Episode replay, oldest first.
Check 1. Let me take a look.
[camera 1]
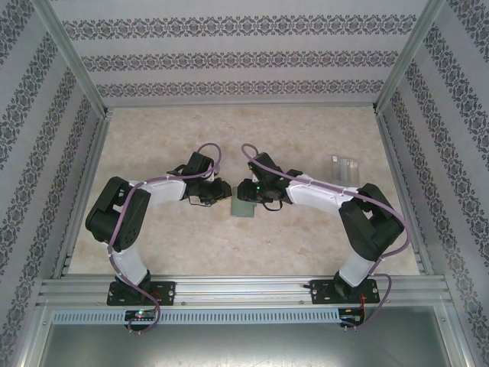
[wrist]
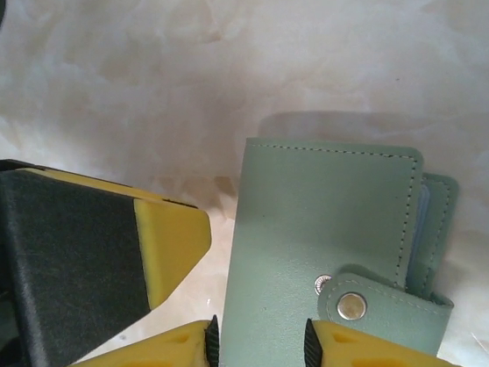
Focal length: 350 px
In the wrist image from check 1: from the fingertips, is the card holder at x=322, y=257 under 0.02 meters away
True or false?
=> False
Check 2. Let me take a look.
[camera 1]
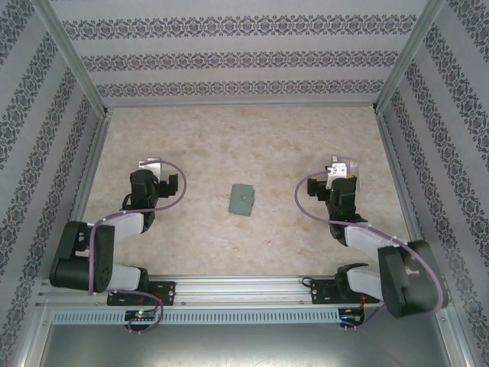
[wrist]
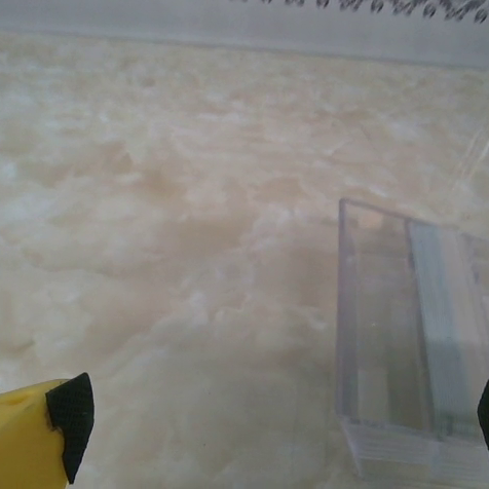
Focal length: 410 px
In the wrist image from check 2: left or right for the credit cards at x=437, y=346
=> right
